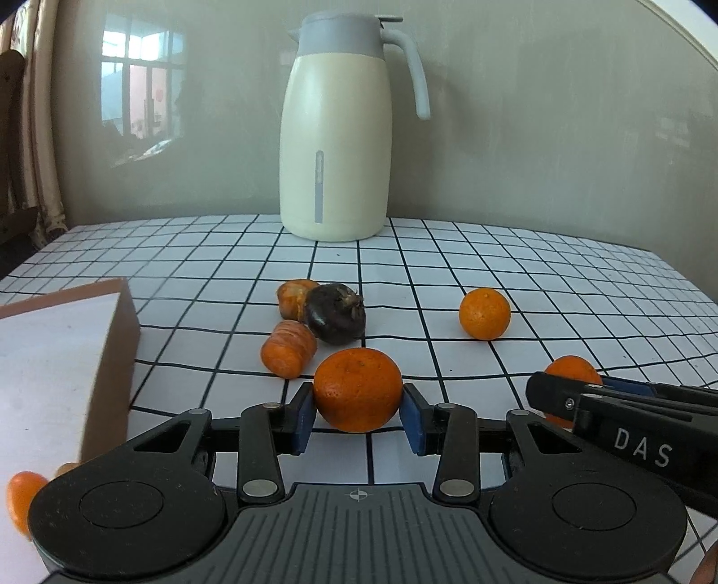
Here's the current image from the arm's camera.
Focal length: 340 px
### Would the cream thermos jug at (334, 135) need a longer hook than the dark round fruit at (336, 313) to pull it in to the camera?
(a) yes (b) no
a

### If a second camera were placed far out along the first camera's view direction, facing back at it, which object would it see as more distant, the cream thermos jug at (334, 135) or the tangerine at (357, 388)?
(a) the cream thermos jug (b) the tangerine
b

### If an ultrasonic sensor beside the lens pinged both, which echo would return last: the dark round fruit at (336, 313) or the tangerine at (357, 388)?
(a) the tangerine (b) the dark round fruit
b

